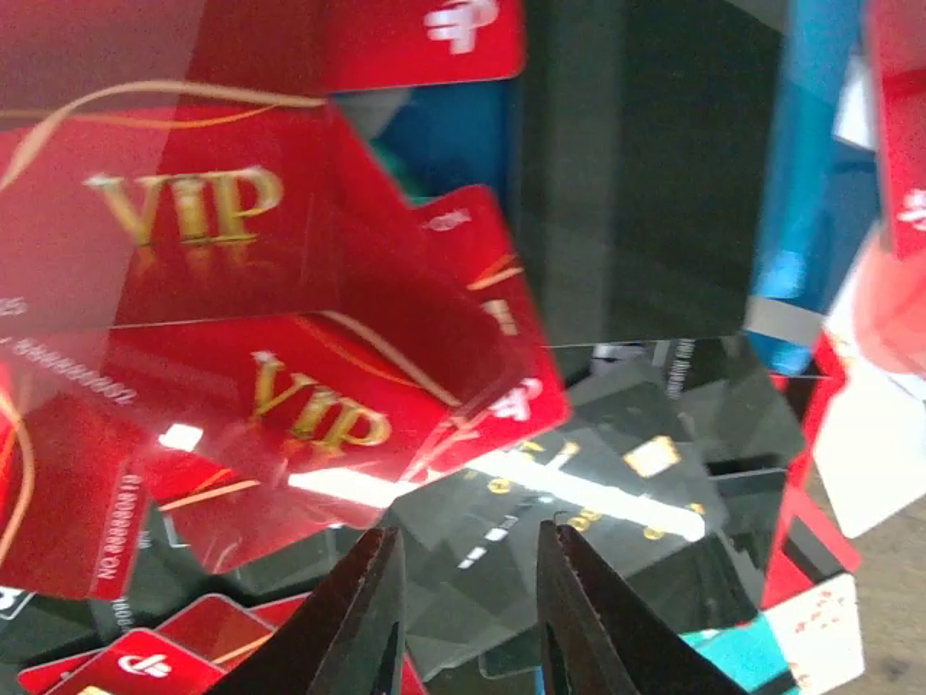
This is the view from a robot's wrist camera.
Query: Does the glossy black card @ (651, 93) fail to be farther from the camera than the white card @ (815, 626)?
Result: yes
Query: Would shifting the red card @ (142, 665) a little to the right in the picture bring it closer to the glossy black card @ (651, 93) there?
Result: yes
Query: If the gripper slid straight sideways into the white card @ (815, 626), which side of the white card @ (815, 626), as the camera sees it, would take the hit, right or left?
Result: left
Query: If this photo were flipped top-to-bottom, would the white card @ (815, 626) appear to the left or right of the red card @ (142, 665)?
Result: right
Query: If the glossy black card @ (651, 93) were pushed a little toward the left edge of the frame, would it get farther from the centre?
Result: no
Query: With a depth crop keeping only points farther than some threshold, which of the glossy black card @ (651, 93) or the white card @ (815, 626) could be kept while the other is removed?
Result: the white card
